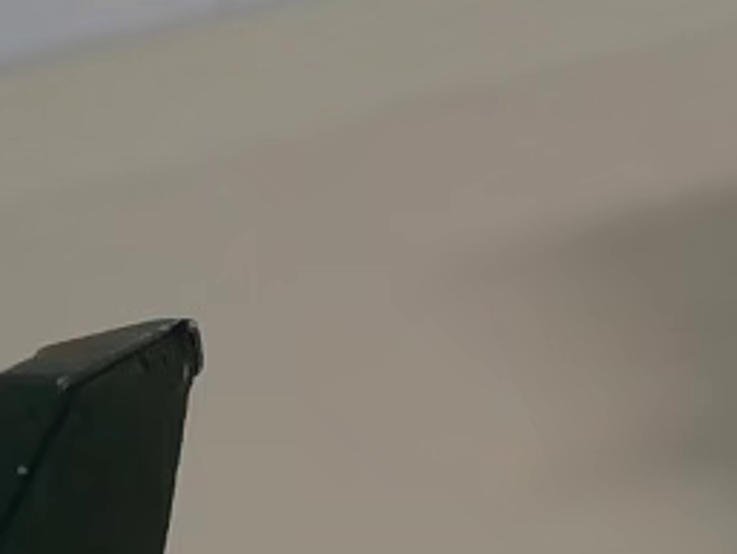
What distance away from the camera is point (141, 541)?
0.090 metres

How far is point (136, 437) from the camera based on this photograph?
90 millimetres

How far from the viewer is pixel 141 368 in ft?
0.298

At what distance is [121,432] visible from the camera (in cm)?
8.5
